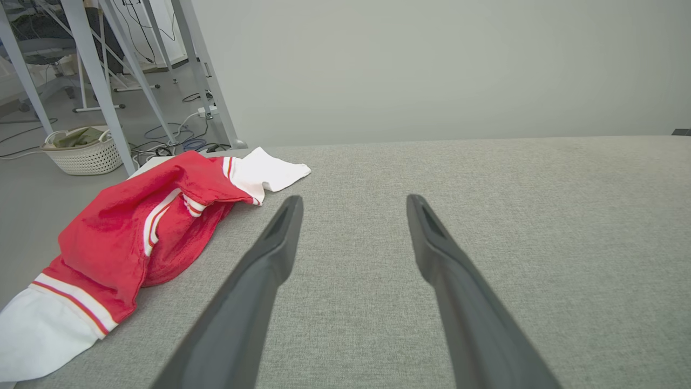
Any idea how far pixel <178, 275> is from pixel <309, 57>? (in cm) 51.2
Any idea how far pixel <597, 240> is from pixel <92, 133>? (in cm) 163.9
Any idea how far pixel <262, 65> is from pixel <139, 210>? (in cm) 46.2
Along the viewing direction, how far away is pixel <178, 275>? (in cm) 26.2
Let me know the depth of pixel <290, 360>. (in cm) 19.8
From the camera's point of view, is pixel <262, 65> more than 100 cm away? no
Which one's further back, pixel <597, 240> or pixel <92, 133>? pixel <92, 133>
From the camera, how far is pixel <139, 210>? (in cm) 27.6
